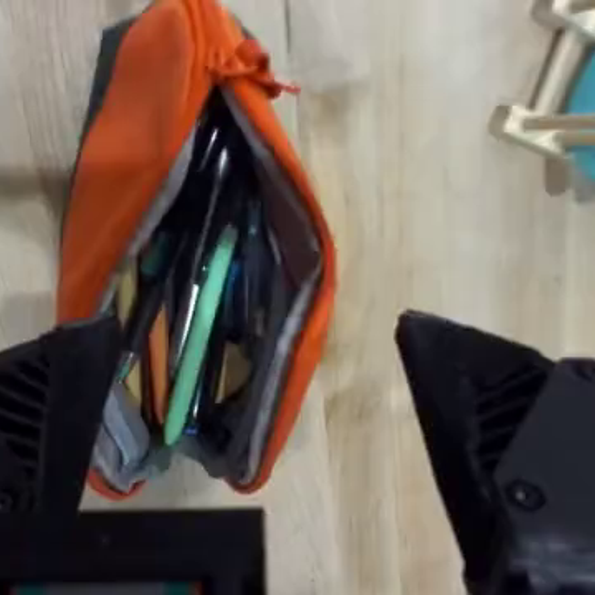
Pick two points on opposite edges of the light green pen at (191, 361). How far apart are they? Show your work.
Physical size ≈ 11.4 cm
Opposite edges: (168, 443), (230, 225)
Apparent size = sqrt((230 - 168)^2 + (443 - 225)^2) = 227 px
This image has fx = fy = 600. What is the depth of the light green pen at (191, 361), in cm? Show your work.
Distance = focal length * physical size / apparent size = 600 * 11.4 / 227 = 30.1 cm
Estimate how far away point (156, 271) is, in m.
0.286
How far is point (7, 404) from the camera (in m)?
0.162
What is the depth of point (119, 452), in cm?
28.6
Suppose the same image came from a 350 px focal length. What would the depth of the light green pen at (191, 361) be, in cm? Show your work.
Distance = focal length * physical size / apparent size = 350 * 11.4 / 227 = 17.6 cm
